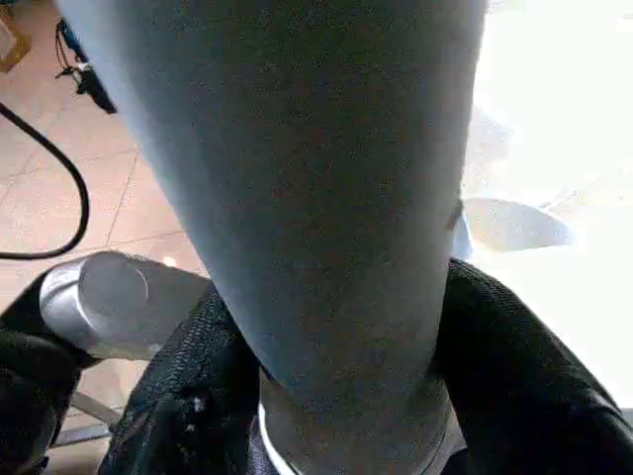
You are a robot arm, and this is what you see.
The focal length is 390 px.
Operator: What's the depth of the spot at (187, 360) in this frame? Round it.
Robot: Around 7 centimetres
